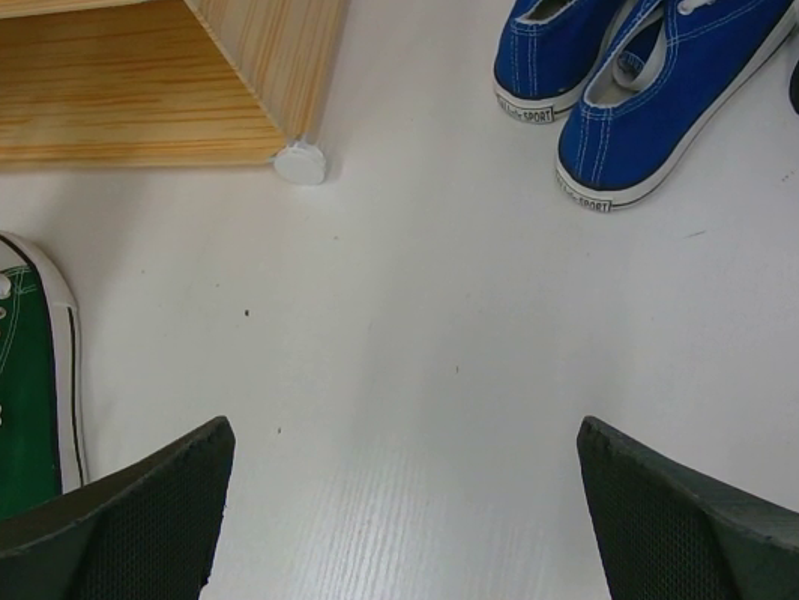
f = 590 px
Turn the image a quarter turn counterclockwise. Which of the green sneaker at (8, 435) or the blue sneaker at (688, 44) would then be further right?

the green sneaker

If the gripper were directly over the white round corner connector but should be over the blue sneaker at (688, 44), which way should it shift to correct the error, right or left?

right

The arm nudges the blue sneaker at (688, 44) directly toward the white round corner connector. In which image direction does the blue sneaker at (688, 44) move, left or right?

left

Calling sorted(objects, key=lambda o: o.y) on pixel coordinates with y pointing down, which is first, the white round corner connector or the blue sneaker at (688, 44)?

the blue sneaker

